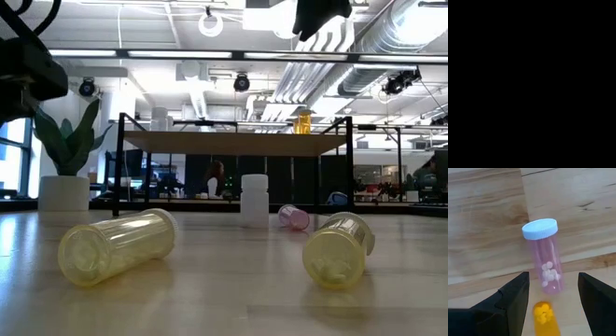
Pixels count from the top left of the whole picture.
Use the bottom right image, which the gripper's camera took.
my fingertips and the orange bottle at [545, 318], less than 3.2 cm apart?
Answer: No
